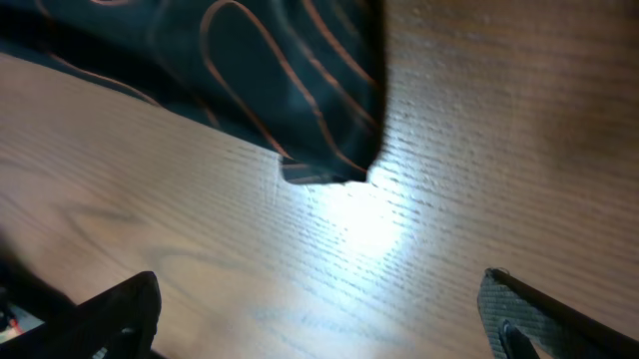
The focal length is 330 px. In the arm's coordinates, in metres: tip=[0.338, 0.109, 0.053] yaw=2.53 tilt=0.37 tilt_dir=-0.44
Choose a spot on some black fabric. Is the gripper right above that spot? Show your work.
Black fabric: at (263, 68)
Where the gripper would land: (369, 188)
Gap right in the image: about -0.051 m
Gap up in the image: about 0.051 m
Image right, in the arm's axes = (cos(yaw), sin(yaw)) = (cos(2.53), sin(2.53)) = (-0.819, 0.574)
Image up, in the arm's axes = (-sin(yaw), cos(yaw)) = (-0.574, -0.819)
Move = gap right * image right + gap up * image up = -0.051 * (-0.819, 0.574) + 0.051 * (-0.574, -0.819) = (0.012, -0.071) m
Goal = tip + move = (0.338, 0.109) + (0.012, -0.071) = (0.350, 0.038) m
Distance to move = sqrt(0.012^2 + (-0.071)^2) = 0.072 m
Lined up (within 0.02 m)? 0.072 >= 0.02, so no
